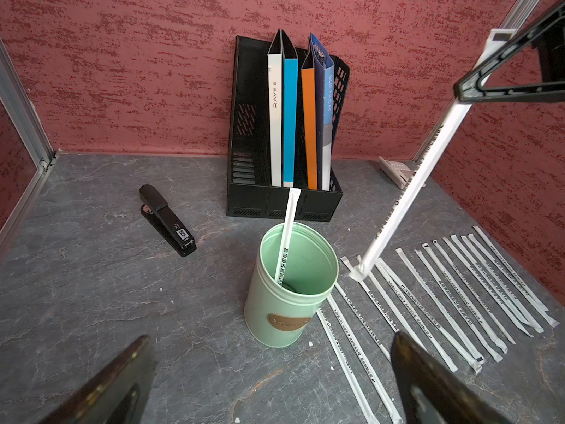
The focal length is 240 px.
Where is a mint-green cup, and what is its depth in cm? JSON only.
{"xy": [284, 319], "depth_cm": 30.6}
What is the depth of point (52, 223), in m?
0.437
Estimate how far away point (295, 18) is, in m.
0.529
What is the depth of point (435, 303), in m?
0.490
